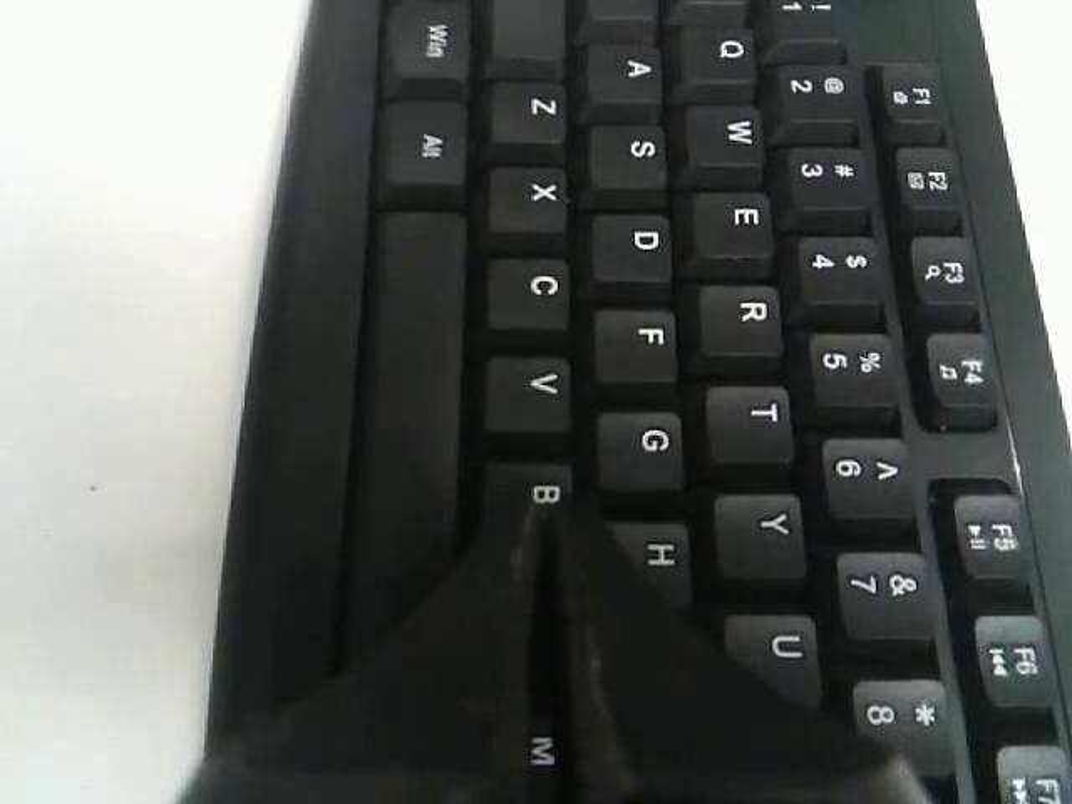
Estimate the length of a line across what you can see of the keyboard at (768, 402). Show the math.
Real span ≈ 14.4 cm
Edge pixels: (247, 402), (1059, 402)
Span in the image = 1059 - 247 = 812 px
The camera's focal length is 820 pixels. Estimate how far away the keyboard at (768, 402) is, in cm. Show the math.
Distance = focal length × real span / span in the image = 820 × 14.4 / 812 = 14.5 cm
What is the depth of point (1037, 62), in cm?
18.5
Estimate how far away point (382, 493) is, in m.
0.137
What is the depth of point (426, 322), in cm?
14.6
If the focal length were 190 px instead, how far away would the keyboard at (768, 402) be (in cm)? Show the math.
Distance = focal length × real span / span in the image = 190 × 14.4 / 812 = 3.4 cm
